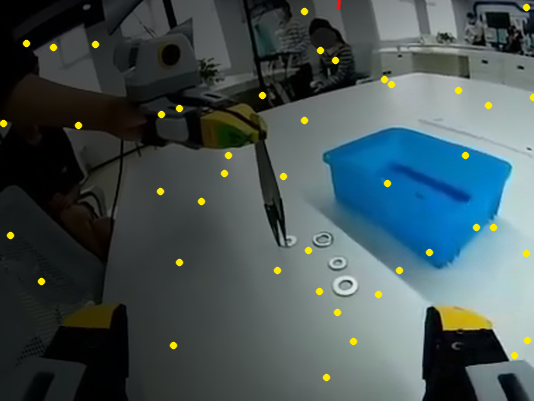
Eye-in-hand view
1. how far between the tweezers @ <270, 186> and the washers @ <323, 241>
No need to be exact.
My estimate is 0.08 meters.
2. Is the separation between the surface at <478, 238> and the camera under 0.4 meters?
yes
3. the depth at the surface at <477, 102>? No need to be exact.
Roughly 0.48 meters.
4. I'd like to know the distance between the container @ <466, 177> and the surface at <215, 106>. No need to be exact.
~0.26 meters
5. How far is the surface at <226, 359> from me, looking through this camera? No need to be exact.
0.16 meters from the camera.
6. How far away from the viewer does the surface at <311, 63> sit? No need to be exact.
Roughly 2.23 meters from the viewpoint.
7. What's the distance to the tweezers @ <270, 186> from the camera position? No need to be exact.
About 0.21 meters from the camera.
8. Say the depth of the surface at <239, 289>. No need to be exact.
Roughly 0.21 meters from the viewpoint.
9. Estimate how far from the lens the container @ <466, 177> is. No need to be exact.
Roughly 0.22 meters from the viewpoint.
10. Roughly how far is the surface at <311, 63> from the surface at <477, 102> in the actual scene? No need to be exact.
I get 2.03 meters.
